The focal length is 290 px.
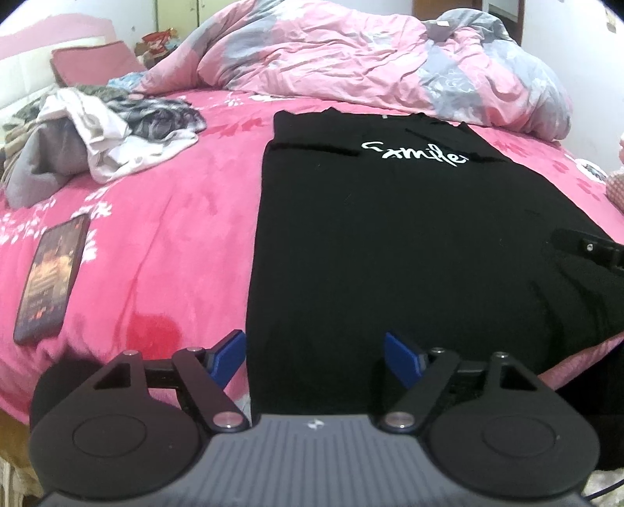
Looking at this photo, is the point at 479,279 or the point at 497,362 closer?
the point at 497,362

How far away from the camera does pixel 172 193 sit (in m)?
0.287

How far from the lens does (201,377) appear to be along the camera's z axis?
0.078 metres

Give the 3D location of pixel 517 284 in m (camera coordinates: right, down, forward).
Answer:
(0.167, 0.014, 0.195)

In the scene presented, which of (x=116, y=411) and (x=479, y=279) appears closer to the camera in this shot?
(x=116, y=411)

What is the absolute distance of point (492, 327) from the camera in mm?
169

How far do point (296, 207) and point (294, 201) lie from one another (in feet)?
0.034

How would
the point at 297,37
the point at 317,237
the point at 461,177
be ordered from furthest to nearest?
the point at 297,37
the point at 461,177
the point at 317,237

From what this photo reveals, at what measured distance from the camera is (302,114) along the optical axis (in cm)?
51.3

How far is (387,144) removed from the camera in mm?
420

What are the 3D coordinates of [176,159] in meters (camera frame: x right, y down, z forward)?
(-0.202, -0.158, 0.374)

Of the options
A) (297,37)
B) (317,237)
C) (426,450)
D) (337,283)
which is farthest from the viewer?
(297,37)

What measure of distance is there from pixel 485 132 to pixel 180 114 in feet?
2.197

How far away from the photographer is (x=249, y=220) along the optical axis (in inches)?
9.86

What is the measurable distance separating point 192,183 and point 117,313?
7.21 inches

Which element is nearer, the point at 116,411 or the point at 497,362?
the point at 116,411

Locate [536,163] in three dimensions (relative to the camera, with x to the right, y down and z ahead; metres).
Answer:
(0.479, -0.222, 0.458)

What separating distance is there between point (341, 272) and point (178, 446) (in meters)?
0.166

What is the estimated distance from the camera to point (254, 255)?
0.214 meters

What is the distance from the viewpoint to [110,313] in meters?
0.170

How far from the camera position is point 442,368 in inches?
3.28

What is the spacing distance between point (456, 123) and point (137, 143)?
2.234 feet
